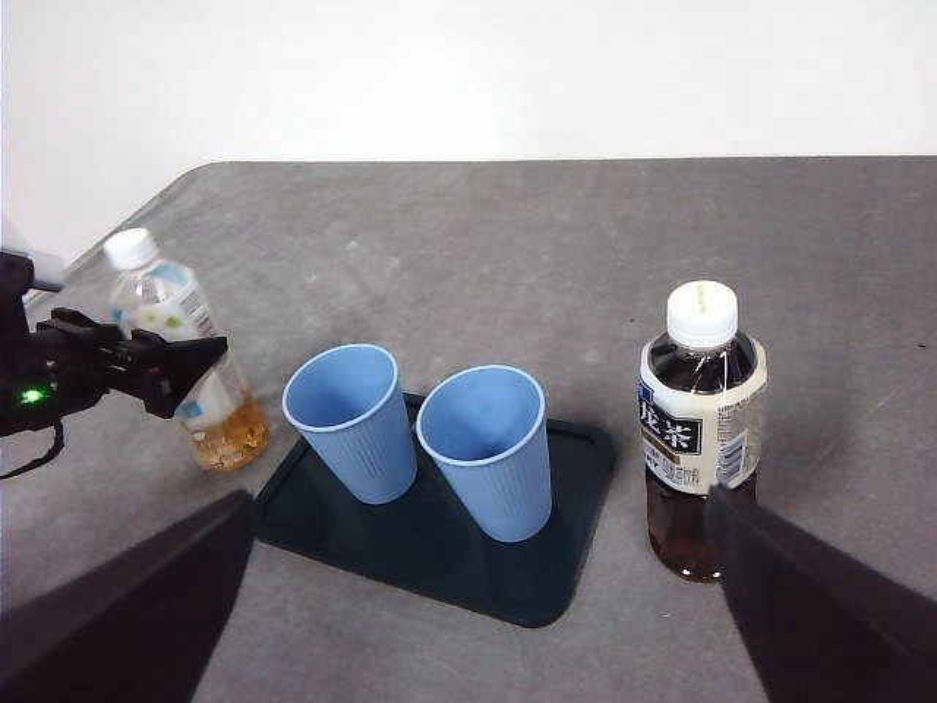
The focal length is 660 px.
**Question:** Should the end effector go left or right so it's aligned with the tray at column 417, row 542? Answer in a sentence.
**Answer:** With the gripper as reference, the tray at column 417, row 542 sits to the left.

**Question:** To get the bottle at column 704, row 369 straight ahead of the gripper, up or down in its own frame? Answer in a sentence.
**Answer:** For pointing at the bottle at column 704, row 369, the required vertical shift in gripper coordinates is down.

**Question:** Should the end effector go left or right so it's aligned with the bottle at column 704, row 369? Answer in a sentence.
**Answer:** With the gripper as reference, the bottle at column 704, row 369 sits to the right.

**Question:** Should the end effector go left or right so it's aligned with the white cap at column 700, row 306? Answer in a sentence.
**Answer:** With the gripper as reference, the white cap at column 700, row 306 sits to the right.

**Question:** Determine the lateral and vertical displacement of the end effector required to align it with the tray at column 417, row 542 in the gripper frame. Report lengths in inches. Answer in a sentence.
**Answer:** To center the tray at column 417, row 542 on the tool axis, the gripper moves 1.8 inches to the left and 9.1 inches down.

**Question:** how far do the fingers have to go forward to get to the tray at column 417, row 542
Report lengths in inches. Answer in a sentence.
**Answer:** Along where the gripper points, the separation between its tips and the tray at column 417, row 542 is 11.4 inches.

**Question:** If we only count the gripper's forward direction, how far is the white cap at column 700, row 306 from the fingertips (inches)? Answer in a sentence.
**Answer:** For the fingertips to be even with the white cap at column 700, row 306, the arm must advance 7.2 inches.

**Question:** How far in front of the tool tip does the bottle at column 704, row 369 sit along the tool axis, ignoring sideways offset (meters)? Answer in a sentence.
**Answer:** In the gripper's forward direction, the gap from the tips to the bottle at column 704, row 369 measures 0.178 meters.

